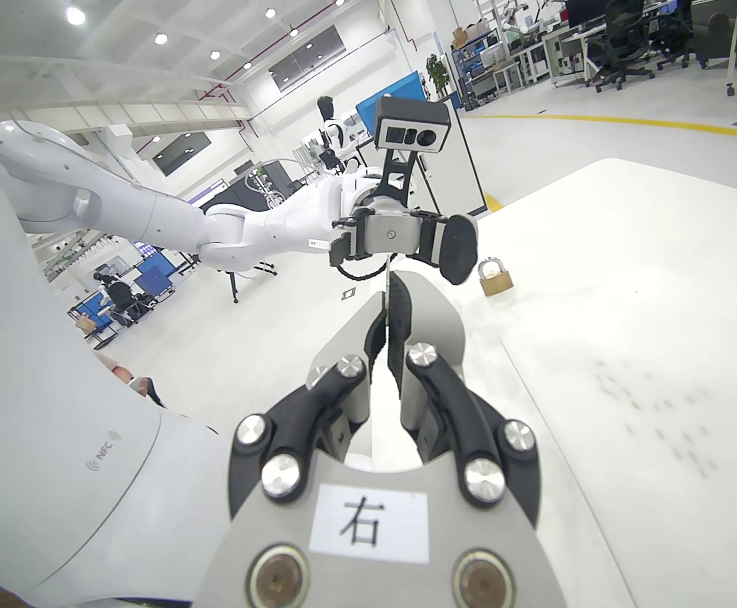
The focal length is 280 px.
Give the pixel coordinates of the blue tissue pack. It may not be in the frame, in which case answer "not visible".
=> not visible
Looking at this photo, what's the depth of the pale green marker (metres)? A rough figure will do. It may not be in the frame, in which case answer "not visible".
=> not visible
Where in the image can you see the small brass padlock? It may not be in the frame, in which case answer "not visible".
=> 497,278
